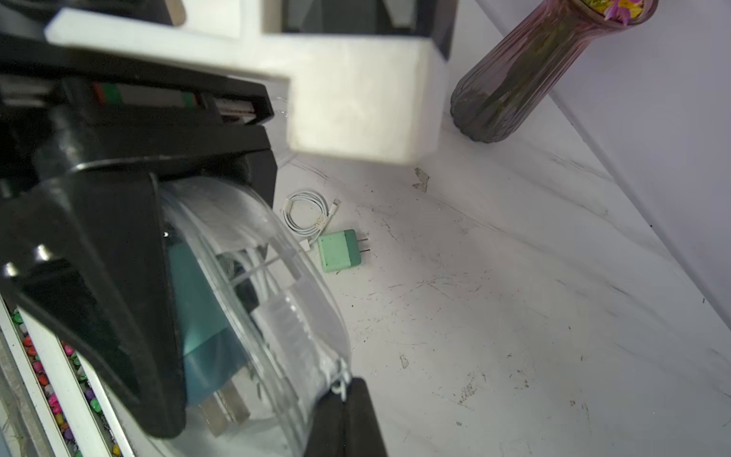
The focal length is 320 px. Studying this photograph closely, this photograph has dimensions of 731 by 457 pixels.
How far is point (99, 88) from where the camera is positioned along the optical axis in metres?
0.073

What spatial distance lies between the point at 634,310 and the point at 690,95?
272 mm

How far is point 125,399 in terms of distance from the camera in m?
0.097

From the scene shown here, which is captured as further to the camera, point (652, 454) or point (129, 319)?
point (652, 454)

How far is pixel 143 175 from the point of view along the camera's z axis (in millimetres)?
78

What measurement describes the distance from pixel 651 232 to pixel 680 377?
0.189 metres

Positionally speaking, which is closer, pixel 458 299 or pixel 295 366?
pixel 295 366

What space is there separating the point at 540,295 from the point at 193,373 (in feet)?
1.521

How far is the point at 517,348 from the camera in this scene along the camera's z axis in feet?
1.416

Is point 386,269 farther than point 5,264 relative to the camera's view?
Yes

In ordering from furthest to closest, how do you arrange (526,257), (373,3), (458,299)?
(526,257), (458,299), (373,3)

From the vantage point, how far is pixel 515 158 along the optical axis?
495mm

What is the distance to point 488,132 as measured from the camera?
1.515 ft

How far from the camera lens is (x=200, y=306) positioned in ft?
0.305

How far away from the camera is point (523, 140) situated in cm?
50.6

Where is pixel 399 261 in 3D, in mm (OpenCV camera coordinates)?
(42, 39, 420)

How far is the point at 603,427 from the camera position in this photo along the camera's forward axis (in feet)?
1.429

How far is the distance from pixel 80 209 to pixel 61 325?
5.0cm

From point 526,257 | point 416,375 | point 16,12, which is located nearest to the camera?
point 16,12

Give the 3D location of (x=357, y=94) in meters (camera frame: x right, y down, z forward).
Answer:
(-0.002, -0.022, 0.055)

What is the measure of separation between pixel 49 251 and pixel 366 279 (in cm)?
34.6

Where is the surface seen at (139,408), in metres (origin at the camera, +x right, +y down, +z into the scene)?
(-0.070, 0.052, 0.096)

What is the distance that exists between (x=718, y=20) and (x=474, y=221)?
0.330 meters
